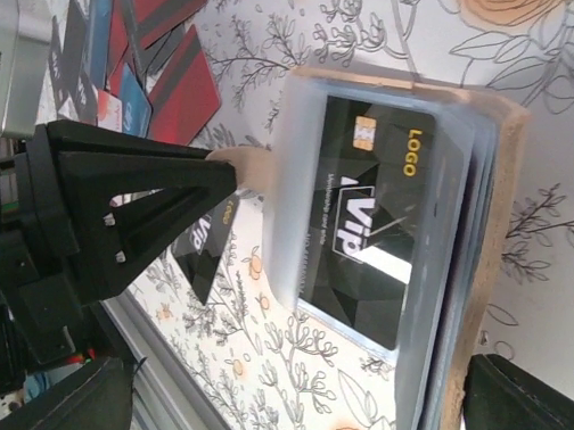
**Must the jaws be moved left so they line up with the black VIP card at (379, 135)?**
nope

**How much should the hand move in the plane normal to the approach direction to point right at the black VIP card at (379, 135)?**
3 cm right, 2 cm up.

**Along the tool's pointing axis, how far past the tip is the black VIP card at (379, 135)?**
9 cm forward.

